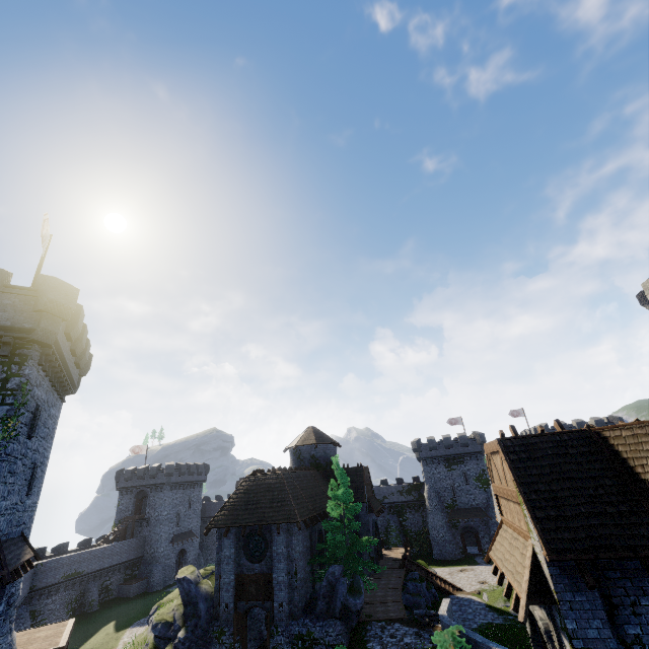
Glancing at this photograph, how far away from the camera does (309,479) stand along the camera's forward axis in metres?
29.9

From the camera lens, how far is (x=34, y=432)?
16.3m

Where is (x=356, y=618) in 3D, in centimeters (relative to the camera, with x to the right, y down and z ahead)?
(193, 1774, 1961)

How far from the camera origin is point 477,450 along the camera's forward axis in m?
52.9

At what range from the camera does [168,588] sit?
47.3 meters

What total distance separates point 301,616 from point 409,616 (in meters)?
7.02

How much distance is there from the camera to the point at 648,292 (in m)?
33.6

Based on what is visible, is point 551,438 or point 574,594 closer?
point 574,594

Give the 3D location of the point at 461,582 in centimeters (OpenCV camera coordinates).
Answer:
(1585, 2977, 3744)

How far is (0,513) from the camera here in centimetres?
1385

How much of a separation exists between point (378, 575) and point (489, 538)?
29375mm

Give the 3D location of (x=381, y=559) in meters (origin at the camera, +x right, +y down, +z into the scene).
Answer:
(5.96, 24.42, 33.75)

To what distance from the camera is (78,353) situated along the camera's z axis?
20.6 meters

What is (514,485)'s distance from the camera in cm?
1052

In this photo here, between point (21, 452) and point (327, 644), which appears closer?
point (21, 452)

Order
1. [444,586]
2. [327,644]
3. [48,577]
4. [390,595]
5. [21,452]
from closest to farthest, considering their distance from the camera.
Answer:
[21,452], [327,644], [390,595], [444,586], [48,577]

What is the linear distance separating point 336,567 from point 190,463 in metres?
46.9

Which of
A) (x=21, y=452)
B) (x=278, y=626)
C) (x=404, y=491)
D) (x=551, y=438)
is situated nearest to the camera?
(x=551, y=438)

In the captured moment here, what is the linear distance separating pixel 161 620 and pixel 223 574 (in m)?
4.81

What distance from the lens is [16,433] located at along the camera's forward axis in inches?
563

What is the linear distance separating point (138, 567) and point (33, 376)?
5119 centimetres

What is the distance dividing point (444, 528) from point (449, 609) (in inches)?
1359

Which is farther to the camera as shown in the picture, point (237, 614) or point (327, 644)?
point (237, 614)
